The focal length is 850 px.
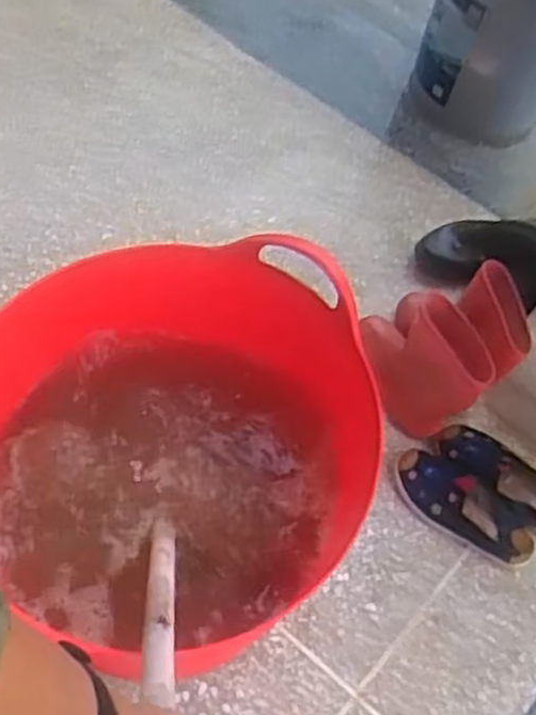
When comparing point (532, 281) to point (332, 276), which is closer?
point (332, 276)

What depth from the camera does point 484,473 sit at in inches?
51.44

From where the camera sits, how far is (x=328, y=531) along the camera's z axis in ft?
3.24

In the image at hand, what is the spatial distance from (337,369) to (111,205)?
0.69 meters

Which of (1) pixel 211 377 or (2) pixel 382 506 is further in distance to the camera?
(2) pixel 382 506

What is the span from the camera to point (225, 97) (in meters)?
1.73

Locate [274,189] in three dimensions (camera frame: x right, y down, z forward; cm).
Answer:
(1.0, -31.8, 162.3)

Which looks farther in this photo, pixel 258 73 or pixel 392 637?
pixel 258 73

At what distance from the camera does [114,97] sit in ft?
5.58

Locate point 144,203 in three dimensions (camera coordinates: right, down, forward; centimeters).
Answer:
(-22.7, -28.3, 154.2)

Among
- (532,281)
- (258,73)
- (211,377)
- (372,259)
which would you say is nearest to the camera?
(211,377)

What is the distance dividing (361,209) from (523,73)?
39.4cm

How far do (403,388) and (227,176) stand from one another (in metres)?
0.57

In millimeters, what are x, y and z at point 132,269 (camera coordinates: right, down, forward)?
(-160, -104, 990)

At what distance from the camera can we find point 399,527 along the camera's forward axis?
129.3cm

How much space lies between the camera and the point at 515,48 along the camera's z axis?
162.7cm

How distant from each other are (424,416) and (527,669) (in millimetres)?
382

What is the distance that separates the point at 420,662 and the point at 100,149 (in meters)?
1.07

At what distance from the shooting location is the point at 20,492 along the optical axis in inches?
37.98

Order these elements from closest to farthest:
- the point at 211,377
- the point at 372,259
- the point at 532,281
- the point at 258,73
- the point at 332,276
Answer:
the point at 332,276
the point at 211,377
the point at 532,281
the point at 372,259
the point at 258,73

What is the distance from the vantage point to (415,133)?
1.76m

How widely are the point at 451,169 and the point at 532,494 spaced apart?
714 millimetres

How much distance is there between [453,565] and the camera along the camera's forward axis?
1.26m
